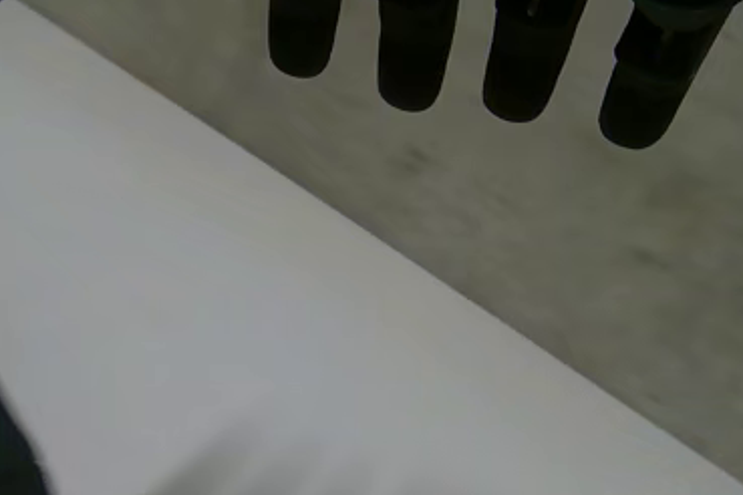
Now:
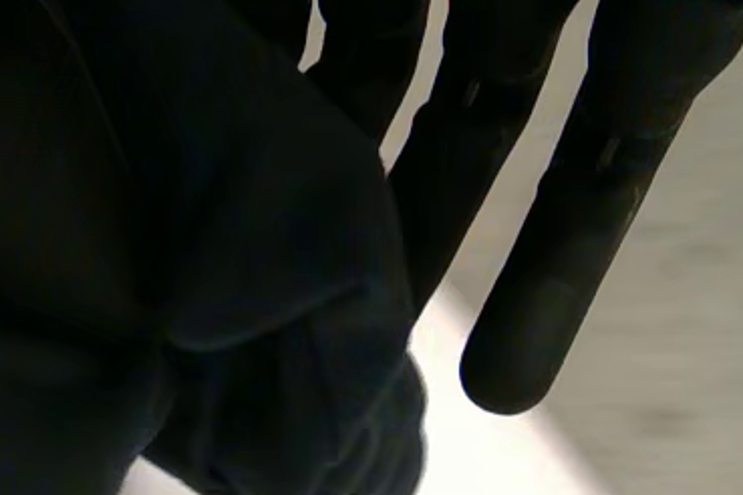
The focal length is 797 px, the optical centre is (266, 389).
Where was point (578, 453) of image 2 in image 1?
[363, 215]
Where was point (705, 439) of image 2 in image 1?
[451, 162]
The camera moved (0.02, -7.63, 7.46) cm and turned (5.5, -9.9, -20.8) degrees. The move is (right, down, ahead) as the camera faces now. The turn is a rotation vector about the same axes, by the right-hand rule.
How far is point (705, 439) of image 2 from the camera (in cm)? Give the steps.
Same point in image 1: (451, 162)
Lens distortion: small
Corrected for the turn = (451, 162) rotated by (-5.5, 9.9, 20.8) degrees = (656, 338)
Shift in y = 338 - 439 = -101 px
Pixels from centre = 338 - 389 = -51 px
Depth = (focal length * move down - pixels from centre * move ahead) / shift = (797 * (-7.63) - (-51) * 7.46) / (-101) = (-6081.11 - (-380.46)) / (-101) = -5700.65 / (-101) = 56.4 cm
